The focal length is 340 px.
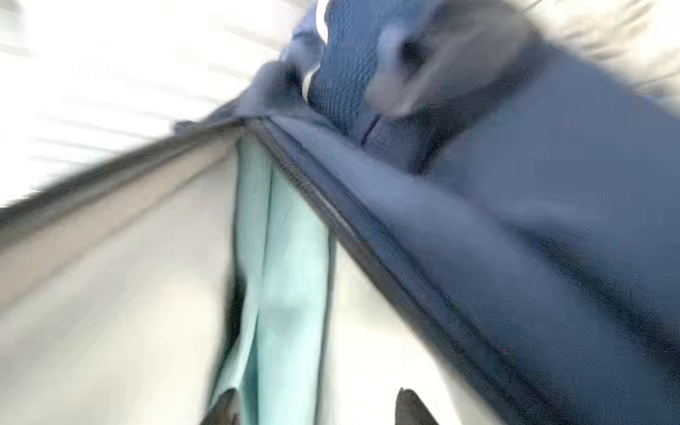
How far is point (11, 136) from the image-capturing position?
452mm

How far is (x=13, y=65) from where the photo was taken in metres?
0.348

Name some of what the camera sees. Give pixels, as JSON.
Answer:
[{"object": "pale teal sheet", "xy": [288, 286]}, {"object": "student bag", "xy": [641, 260]}]

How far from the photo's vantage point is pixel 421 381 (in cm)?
15.7

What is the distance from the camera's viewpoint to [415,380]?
0.519ft

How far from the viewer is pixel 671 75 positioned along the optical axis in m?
0.126
